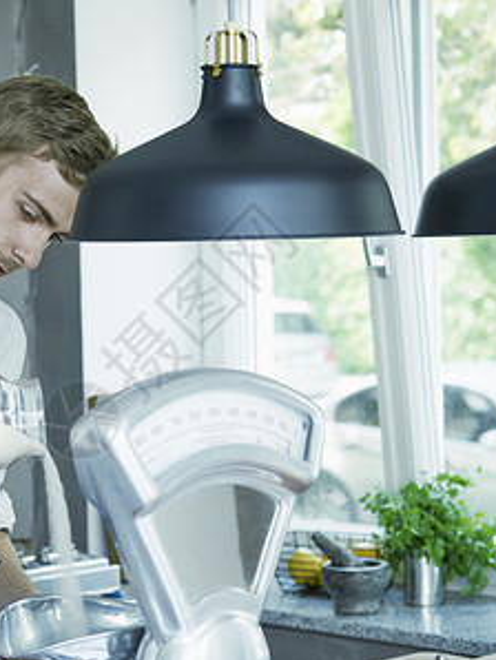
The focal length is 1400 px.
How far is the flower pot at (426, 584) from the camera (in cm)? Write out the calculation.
Endpoints: (423, 555), (423, 608)
Physical span: about 12.5 cm
Span in the image = 608 - 555 = 53 px
Depth = focal length * physical span / span in the image = 1400 * 12.5 / 53 = 330.2 cm
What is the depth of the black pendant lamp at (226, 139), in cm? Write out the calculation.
Endpoints: (72, 234), (402, 227)
Physical span: about 30.7 cm
Span in the image = sqrt((402 - 72)^2 + (234 - 227)^2) = 330 px
Depth = focal length * physical span / span in the image = 1400 * 30.7 / 330 = 130.2 cm
